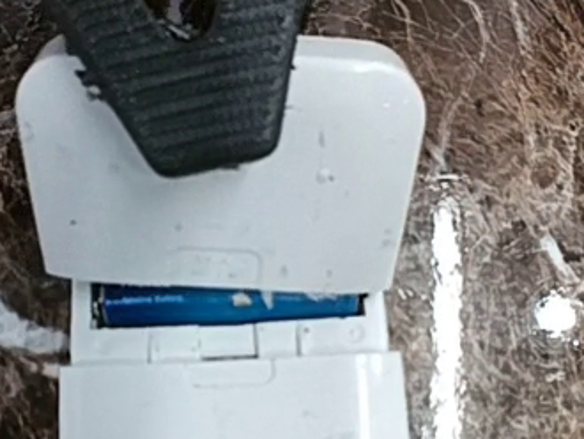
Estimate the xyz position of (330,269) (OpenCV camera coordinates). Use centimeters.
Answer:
(0.6, 0.8, 9.1)

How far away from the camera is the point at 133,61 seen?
0.064m

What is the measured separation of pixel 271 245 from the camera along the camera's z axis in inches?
3.46

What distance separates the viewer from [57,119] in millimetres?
74

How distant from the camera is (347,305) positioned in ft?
0.315

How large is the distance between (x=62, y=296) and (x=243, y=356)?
0.041 metres

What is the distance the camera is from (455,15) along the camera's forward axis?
140 mm

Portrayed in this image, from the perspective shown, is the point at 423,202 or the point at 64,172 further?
the point at 423,202

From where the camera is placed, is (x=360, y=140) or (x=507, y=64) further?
(x=507, y=64)

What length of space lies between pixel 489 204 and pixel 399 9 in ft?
0.172

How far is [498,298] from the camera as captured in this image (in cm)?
11.4

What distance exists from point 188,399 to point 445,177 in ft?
0.227

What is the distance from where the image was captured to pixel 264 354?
91mm

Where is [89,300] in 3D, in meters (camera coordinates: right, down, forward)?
(-0.032, 0.013, 0.093)

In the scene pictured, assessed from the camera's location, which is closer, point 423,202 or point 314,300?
point 314,300

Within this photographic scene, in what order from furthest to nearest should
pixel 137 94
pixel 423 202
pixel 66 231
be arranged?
pixel 423 202 → pixel 66 231 → pixel 137 94

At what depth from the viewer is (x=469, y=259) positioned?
0.383 feet

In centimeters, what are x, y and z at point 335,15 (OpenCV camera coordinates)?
(1.1, -4.8, 13.7)

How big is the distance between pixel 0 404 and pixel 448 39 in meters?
0.125

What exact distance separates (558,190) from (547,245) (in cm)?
1.4

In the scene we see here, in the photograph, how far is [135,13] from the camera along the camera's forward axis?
0.063 m

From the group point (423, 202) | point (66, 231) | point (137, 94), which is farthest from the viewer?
point (423, 202)

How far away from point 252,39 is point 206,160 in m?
0.014
